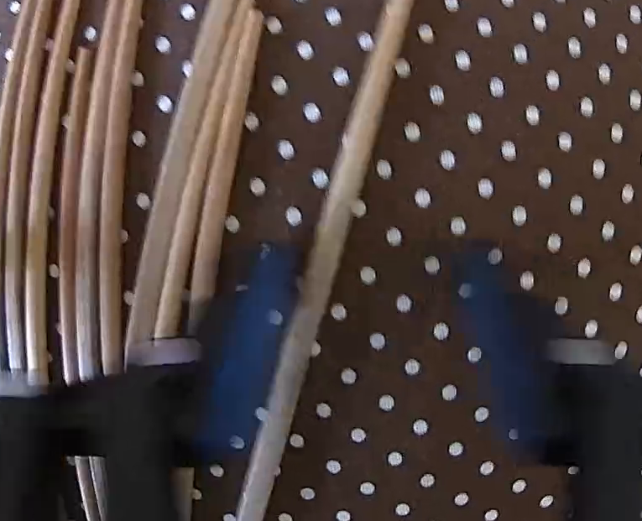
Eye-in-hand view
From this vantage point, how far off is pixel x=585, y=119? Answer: About 0.127 m.
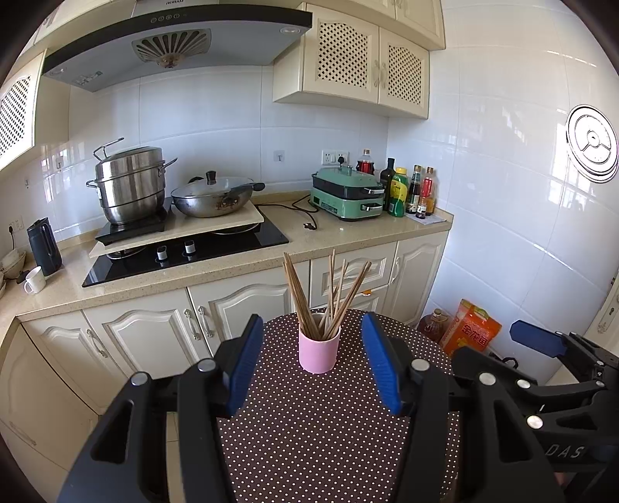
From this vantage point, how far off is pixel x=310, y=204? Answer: About 1.194 m.
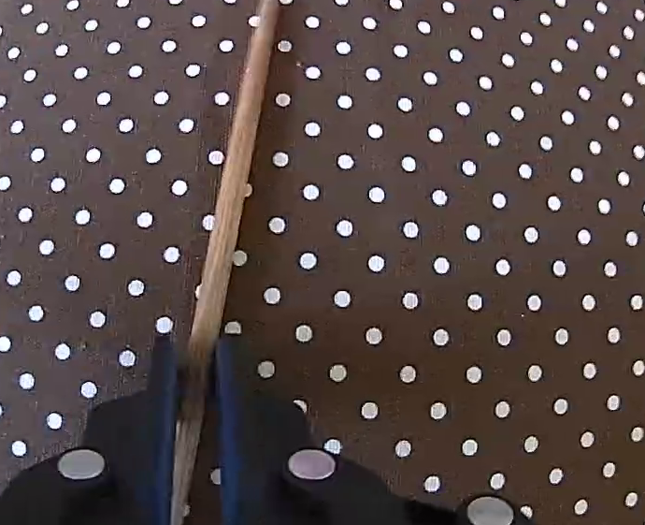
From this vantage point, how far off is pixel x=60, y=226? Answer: About 0.139 m.
